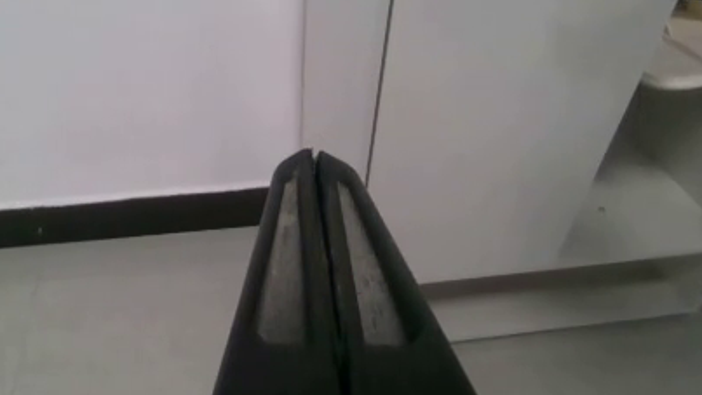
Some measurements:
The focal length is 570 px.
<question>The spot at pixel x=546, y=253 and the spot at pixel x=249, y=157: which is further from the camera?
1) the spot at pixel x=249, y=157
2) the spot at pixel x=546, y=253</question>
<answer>1) the spot at pixel x=249, y=157</answer>
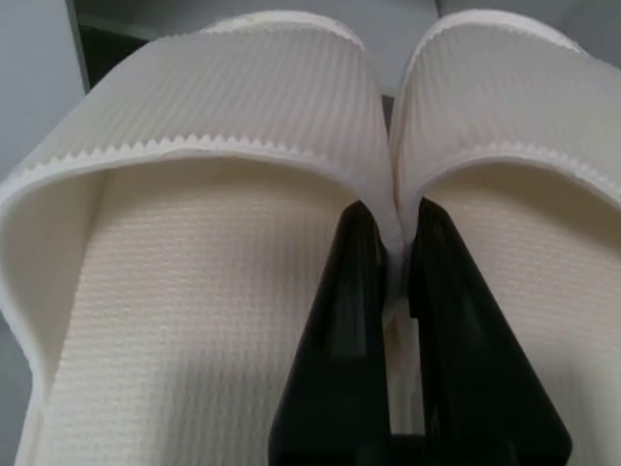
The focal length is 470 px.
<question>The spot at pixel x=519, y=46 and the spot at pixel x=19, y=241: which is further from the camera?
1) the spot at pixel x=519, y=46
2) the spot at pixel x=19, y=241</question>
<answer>1) the spot at pixel x=519, y=46</answer>
